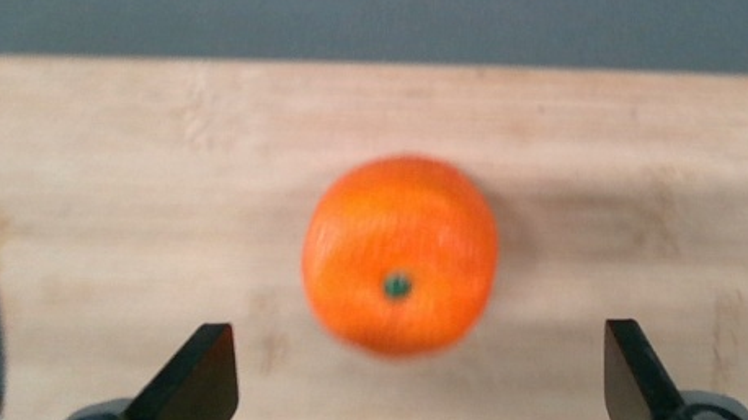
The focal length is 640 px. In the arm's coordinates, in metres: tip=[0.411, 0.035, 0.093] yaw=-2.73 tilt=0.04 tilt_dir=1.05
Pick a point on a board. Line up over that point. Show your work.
Board: pixel (131, 165)
Spot straight below the gripper: (433, 307)
Gap right in the image ≈ -0.125 m
Gap up in the image ≈ 0.037 m
Image right, in the arm's axes = (cos(yaw), sin(yaw)) = (cos(-2.73), sin(-2.73)) = (-0.916, -0.400)
Image up, in the arm's axes = (-sin(yaw), cos(yaw)) = (0.400, -0.916)
Move = gap right × image right + gap up × image up = -0.125 × (-0.916, -0.400) + 0.037 × (0.400, -0.916) = (0.129, 0.016) m
New position = tip + move = (0.411, 0.035) + (0.129, 0.016) = (0.540, 0.051) m
Distance to move = √(0.129² + 0.016²) = 0.130 m
Lined up before the move (within 0.02 m)? 0.130 ≥ 0.02, so no
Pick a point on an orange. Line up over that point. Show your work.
Orange: pixel (399, 255)
Spot straight below the gripper: (433, 307)
Gap right in the image ≈ -0.011 m
Gap up in the image ≈ 0.018 m
Image right, in the arm's axes = (cos(yaw), sin(yaw)) = (cos(-2.73), sin(-2.73)) = (-0.916, -0.400)
Image up, in the arm's axes = (-sin(yaw), cos(yaw)) = (0.400, -0.916)
Move = gap right × image right + gap up × image up = -0.011 × (-0.916, -0.400) + 0.018 × (0.400, -0.916) = (0.017, -0.012) m
New position = tip + move = (0.411, 0.035) + (0.017, -0.012) = (0.428, 0.023) m
Distance to move = √(0.017² + (-0.012)²) = 0.021 m
Lined up before the move (within 0.02 m)? 0.021 ≥ 0.02, so no
